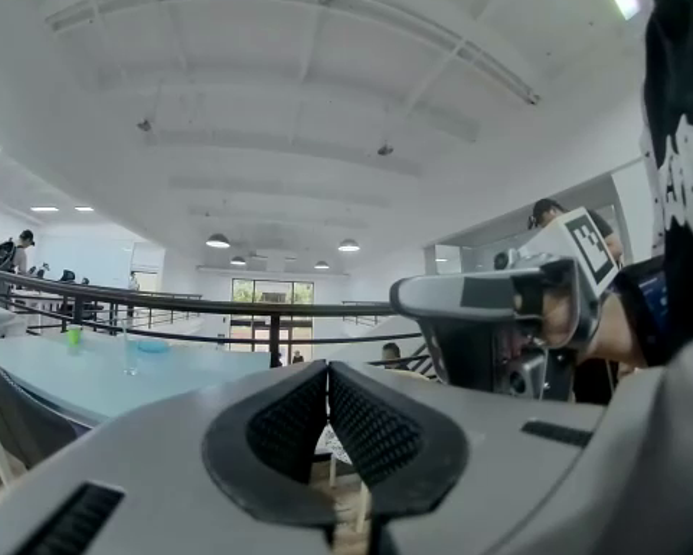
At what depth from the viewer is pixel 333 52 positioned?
1.732 m

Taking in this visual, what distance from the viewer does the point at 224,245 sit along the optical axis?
4.247 metres

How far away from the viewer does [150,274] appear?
14.724 ft

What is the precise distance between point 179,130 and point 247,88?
1.701m

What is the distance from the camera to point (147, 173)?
3016mm

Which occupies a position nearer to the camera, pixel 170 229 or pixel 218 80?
pixel 218 80

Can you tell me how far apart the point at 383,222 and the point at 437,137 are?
9.785ft

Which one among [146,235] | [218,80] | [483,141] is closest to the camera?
[218,80]

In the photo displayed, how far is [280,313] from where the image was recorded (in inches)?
51.39

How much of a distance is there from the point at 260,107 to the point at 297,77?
0.835 meters

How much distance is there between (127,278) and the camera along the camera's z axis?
4.084 m

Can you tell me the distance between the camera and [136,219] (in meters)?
3.051

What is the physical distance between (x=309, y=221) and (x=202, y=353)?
18.045 feet

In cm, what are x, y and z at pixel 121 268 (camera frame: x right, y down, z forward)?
(-575.6, -7.5, 399.5)

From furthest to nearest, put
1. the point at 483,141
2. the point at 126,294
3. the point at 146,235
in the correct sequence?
the point at 146,235, the point at 483,141, the point at 126,294

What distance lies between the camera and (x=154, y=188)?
340.9 centimetres

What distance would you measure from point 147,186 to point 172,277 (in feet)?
9.339

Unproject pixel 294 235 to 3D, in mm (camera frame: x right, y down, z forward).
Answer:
(-1727, -1390, 7055)

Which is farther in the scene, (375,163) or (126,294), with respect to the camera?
(375,163)

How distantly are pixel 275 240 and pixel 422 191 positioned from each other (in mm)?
4736

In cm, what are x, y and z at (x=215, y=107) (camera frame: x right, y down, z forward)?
(-193.0, -253.0, 235.2)

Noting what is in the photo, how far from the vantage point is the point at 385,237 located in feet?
19.876

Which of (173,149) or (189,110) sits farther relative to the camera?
(173,149)
